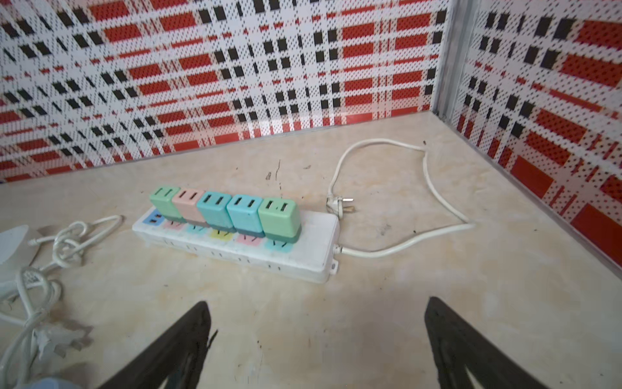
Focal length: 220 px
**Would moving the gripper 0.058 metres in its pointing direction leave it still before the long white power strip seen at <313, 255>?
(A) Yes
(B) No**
A

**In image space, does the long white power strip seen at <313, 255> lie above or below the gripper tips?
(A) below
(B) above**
B

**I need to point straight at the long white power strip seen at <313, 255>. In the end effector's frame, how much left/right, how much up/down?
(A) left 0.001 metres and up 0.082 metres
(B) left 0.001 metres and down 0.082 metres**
B

